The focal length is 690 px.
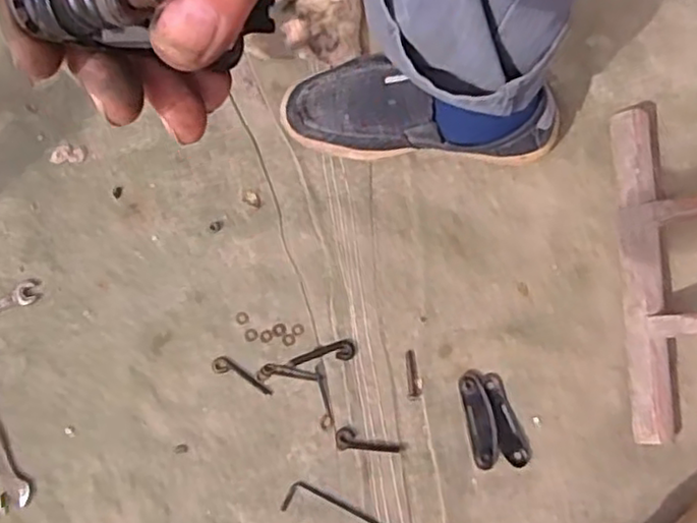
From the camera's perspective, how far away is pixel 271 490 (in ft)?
2.03

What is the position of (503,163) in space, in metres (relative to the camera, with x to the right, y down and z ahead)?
(0.156, -0.100, 0.710)

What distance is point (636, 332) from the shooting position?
672 mm

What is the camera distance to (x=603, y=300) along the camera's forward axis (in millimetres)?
700

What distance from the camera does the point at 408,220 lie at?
2.306ft

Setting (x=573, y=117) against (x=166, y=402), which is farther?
(x=573, y=117)

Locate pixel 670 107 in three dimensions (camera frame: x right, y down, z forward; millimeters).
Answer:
(321, -154, 711)

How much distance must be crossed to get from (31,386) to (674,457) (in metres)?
0.60

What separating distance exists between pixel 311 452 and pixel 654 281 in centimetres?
36.3

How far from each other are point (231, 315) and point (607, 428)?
0.37 metres

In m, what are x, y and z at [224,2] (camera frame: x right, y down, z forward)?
(-0.030, -0.063, 0.166)

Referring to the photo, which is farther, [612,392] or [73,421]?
[612,392]

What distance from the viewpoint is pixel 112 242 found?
0.67 metres

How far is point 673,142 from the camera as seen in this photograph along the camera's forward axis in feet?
2.34

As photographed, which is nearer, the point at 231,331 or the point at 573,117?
the point at 231,331

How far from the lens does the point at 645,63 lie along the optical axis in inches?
27.83

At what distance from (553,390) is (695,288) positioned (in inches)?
7.29

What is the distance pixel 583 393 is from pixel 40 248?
0.54 m

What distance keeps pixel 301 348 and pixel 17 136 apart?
35.6 cm

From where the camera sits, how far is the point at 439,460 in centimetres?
63.4

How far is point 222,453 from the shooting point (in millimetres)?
625
